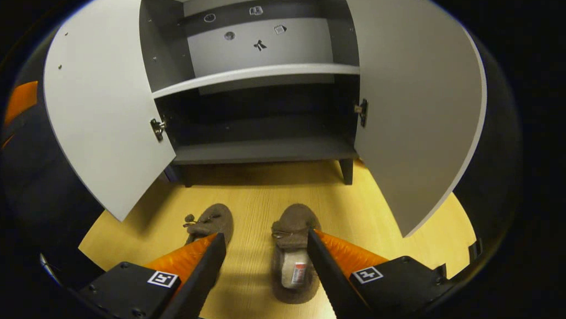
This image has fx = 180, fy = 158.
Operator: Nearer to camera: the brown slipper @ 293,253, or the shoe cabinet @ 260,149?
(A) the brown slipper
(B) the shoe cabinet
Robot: (A)
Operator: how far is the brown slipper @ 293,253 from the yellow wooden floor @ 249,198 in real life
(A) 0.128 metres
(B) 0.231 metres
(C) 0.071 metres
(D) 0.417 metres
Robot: (B)
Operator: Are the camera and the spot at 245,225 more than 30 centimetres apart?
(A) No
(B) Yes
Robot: (B)
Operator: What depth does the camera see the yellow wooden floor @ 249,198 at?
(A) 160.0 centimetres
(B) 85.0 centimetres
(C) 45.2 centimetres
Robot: (C)
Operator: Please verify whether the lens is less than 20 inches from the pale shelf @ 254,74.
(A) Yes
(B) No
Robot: (A)
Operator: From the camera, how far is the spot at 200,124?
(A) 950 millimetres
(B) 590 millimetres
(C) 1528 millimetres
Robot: (B)
